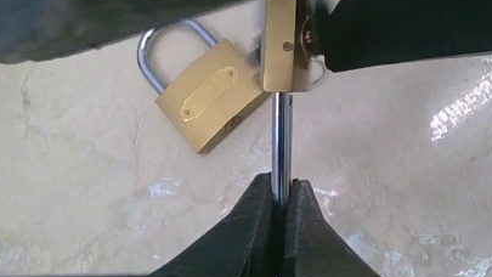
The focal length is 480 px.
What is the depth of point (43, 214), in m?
0.332
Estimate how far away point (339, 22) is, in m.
0.132
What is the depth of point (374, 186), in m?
0.306
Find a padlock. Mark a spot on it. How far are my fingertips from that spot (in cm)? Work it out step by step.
Where the fingertips would meet: at (284, 190), depth ~ 14.8 cm
Padlock: at (214, 92), depth ~ 31.9 cm
Ahead = object depth - fingertip depth = 31.9 - 14.8 = 17.1 cm
Right of the fingertips ~ -5.6 cm
Down from the fingertips ~ -3.7 cm
Straight-line distance = sqrt(ahead**2 + right**2 + down**2) = sqrt(17.1**2 + (-5.6)**2 + (-3.7)**2) = 18.4 cm
